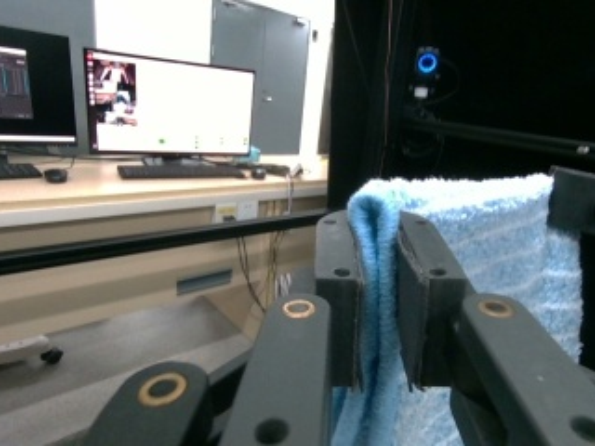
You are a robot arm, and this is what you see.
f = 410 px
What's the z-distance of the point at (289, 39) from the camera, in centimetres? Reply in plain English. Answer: The range from the camera to the point at (289, 39) is 467.0 cm.
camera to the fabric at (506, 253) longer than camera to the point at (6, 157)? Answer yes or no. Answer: No
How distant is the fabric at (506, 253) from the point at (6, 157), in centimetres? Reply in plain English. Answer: The 3D distance between the point at (6, 157) and the fabric at (506, 253) comes to 171.6 cm.
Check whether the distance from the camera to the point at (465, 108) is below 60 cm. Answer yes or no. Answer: No
